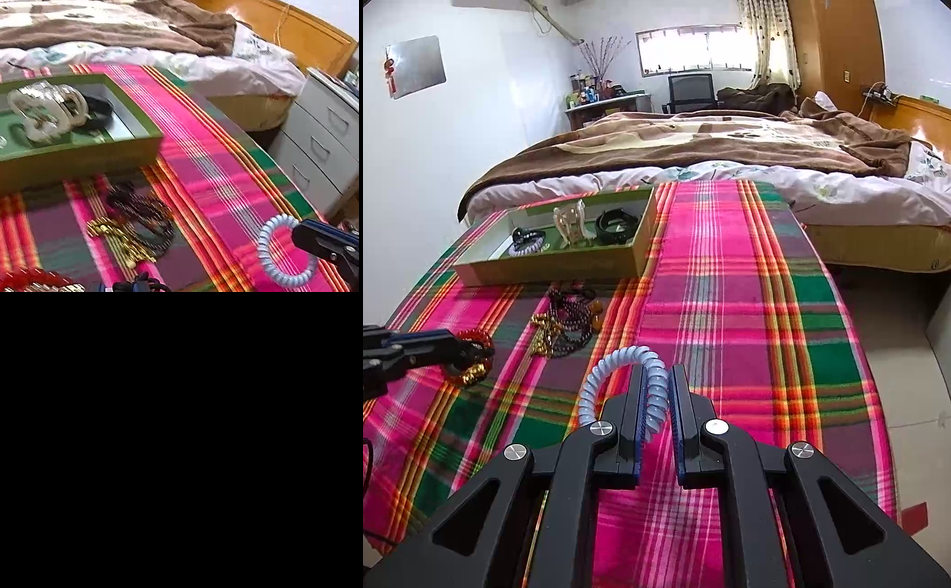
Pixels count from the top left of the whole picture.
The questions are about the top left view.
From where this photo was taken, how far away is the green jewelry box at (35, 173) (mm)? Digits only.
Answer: 193
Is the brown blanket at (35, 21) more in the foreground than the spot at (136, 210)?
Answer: no
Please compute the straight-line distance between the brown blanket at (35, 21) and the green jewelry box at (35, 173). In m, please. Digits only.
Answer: 0.882
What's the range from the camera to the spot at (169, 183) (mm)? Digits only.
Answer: 256
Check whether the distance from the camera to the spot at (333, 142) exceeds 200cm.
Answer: no
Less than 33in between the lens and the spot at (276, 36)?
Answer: no
